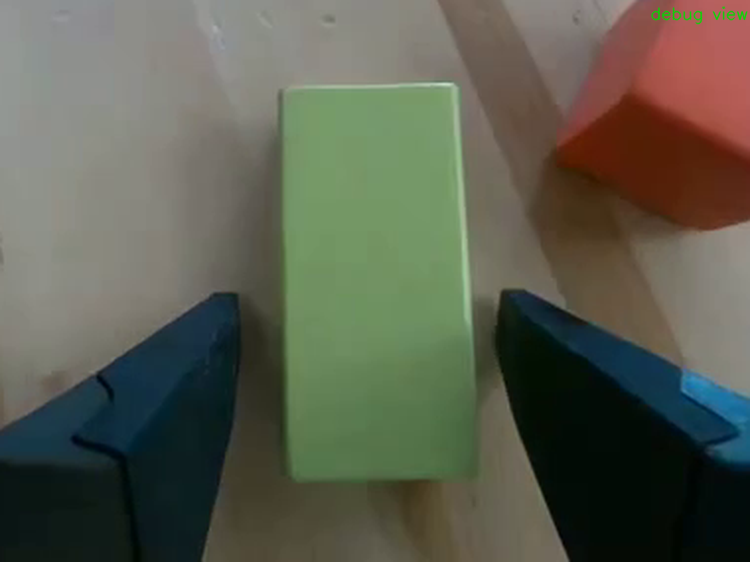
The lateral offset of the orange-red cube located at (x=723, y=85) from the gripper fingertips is four centimetres to the right.
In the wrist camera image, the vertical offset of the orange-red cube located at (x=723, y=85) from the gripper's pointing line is four centimetres up.
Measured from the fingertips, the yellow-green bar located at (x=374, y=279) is two centimetres away.
